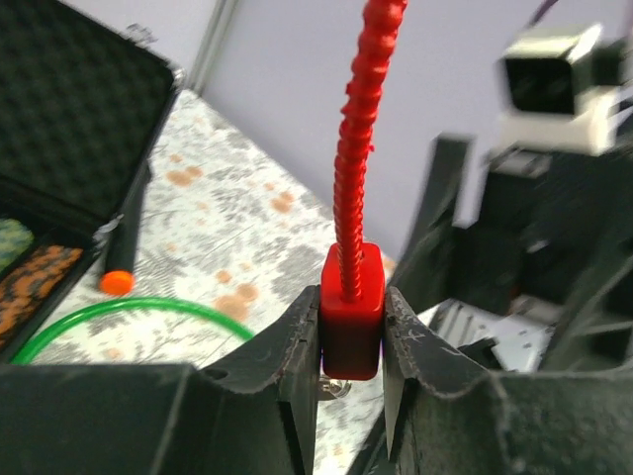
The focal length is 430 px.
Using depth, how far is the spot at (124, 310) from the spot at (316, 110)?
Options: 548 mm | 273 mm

548 mm

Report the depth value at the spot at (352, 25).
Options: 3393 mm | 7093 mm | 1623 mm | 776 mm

776 mm

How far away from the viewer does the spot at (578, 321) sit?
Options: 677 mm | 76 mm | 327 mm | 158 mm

158 mm

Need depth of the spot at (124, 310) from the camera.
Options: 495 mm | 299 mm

495 mm

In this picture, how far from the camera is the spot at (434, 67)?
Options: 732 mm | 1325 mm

732 mm

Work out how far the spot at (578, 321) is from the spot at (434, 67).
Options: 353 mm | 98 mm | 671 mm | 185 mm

671 mm

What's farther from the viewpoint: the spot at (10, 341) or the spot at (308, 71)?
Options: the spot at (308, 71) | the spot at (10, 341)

the spot at (308, 71)

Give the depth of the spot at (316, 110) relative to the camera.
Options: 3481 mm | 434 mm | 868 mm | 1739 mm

868 mm

